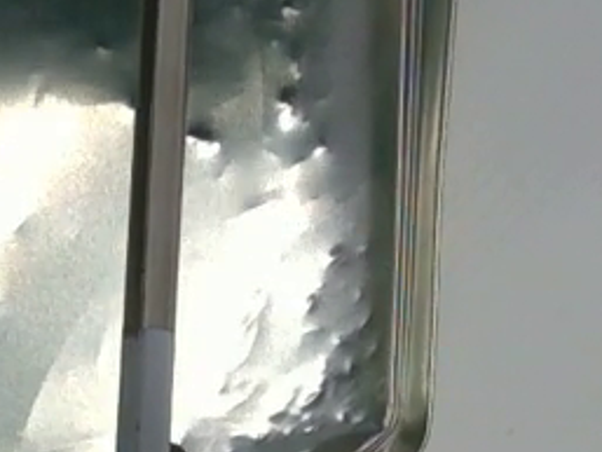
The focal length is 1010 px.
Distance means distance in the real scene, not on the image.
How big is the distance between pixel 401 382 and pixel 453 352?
17mm

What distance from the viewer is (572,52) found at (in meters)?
0.261

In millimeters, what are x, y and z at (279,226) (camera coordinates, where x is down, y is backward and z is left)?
(0, -243, 6)

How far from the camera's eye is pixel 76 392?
0.237 meters

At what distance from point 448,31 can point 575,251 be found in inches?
3.25

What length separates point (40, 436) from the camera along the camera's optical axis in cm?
23.8

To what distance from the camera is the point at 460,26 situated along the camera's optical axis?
24.4 centimetres

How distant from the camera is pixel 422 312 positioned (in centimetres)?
27.7

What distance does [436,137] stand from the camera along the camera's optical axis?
0.822ft

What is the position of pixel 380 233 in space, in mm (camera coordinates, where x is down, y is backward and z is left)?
(2, -258, -17)

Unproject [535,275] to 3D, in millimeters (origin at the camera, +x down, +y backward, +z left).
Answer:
(14, -290, -59)

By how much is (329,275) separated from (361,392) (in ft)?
0.134

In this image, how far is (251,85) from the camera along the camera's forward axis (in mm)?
224

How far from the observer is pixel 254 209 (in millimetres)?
237

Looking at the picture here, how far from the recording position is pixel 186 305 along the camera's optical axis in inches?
9.47
